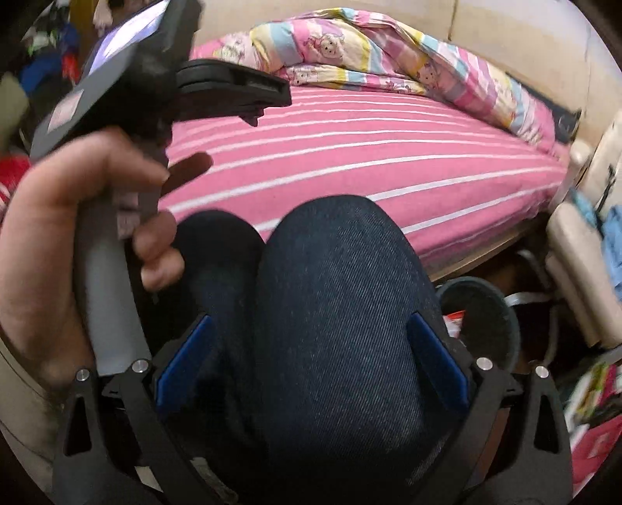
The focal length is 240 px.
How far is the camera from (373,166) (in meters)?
0.387

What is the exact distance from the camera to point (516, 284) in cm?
80.2

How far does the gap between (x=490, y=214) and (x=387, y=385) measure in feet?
1.789

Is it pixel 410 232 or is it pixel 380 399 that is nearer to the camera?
pixel 380 399

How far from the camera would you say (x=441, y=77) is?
25.48 inches

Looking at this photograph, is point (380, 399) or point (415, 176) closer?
point (380, 399)

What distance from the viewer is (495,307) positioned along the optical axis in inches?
18.52

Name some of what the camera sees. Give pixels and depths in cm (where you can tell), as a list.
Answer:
- bin (502, 315): 45.0 cm
- knee (342, 311)
- red wrapper (455, 324): 54.5 cm

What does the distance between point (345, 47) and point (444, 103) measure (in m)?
0.470

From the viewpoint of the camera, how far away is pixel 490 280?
821mm

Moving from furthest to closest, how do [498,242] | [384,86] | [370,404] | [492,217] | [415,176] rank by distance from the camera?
[384,86] > [498,242] > [492,217] > [415,176] > [370,404]

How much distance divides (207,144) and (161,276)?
1.379 ft

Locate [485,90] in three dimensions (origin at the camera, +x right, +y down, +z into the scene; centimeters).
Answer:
(67.2, -61.9, 57.7)

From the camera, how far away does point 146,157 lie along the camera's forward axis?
0.084 metres

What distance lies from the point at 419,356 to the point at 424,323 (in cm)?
1.5

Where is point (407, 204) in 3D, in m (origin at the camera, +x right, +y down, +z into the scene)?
(0.162, -0.076, 0.373)

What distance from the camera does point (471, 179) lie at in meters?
0.416

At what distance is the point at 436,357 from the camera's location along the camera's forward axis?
0.255ft
